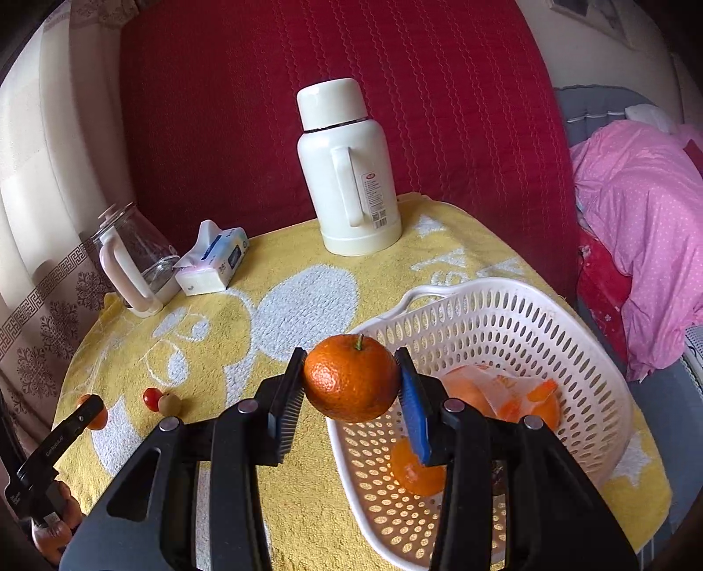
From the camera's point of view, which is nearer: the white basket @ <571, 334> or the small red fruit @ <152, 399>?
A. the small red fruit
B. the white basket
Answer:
B
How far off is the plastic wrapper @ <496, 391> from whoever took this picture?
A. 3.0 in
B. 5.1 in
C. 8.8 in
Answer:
B
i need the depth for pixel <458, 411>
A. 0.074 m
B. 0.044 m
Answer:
A
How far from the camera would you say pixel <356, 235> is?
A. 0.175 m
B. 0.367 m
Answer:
B
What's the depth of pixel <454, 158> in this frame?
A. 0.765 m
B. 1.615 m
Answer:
A
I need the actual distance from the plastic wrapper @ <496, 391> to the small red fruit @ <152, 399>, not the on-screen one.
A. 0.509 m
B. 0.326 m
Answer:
B
